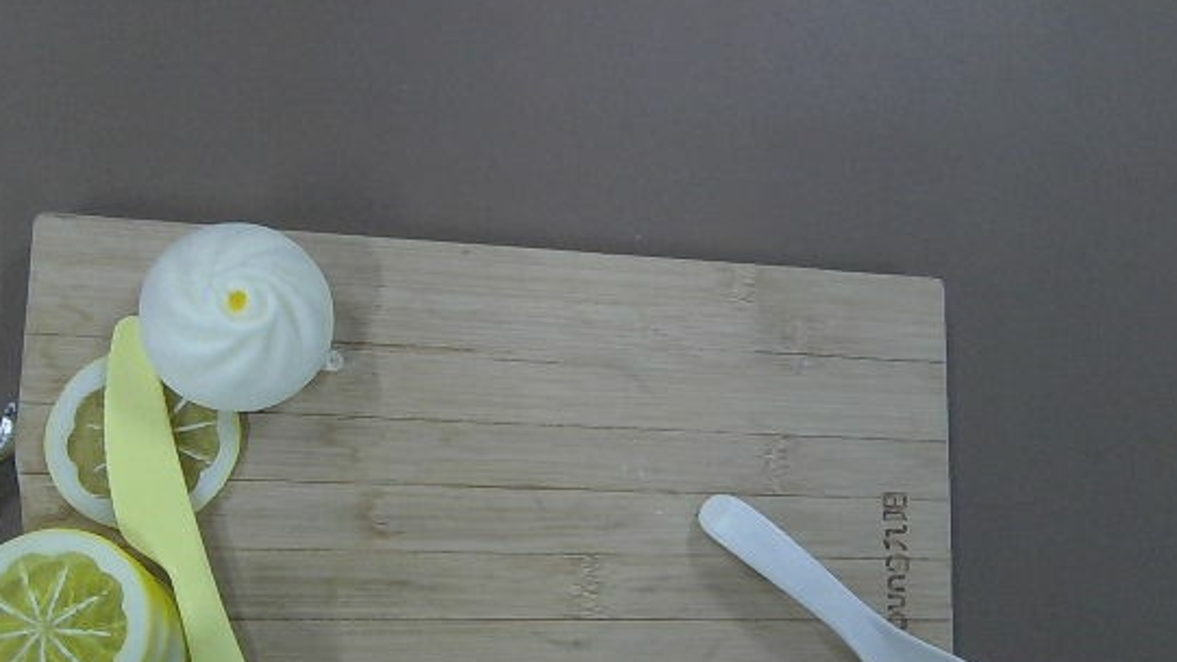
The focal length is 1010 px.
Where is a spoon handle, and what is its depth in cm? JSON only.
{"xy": [742, 528], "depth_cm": 36.1}
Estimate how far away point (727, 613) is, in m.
0.37
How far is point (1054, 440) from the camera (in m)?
0.41
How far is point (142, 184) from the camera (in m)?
0.36
